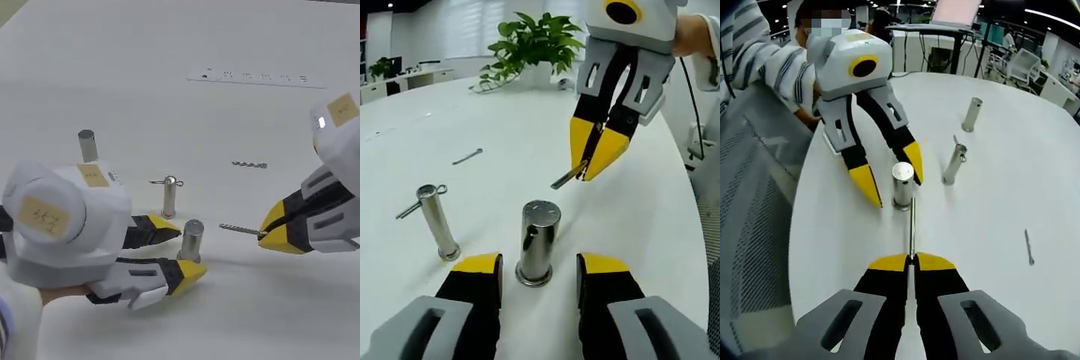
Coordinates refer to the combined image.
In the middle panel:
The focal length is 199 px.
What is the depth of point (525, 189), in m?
0.217
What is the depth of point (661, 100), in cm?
12.8
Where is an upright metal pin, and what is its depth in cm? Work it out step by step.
Location: (538, 242)
Endpoints: (521, 241), (552, 245)
Apparent size = √((552 - 521)² + (245 - 241)²) = 31 px
Physical size ≈ 1.6 cm
Distance from the camera = focal length × physical size / apparent size = 199 × 1.6 / 31 = 10.3 cm
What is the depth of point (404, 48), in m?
3.540
